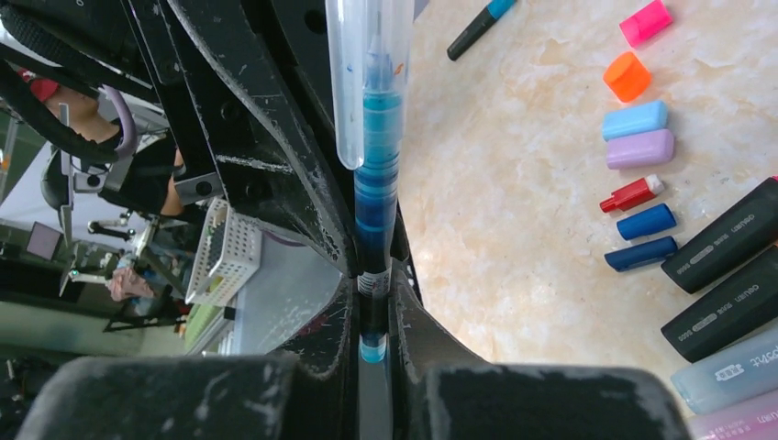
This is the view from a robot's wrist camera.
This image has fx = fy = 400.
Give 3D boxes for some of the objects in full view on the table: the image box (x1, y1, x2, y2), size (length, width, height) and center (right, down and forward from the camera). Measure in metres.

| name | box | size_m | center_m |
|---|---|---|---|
| purple cap | [606, 129, 674, 170] | [0.039, 0.022, 0.020] | [0.181, -0.047, 0.280] |
| orange cap | [603, 52, 651, 103] | [0.026, 0.014, 0.031] | [0.184, -0.107, 0.302] |

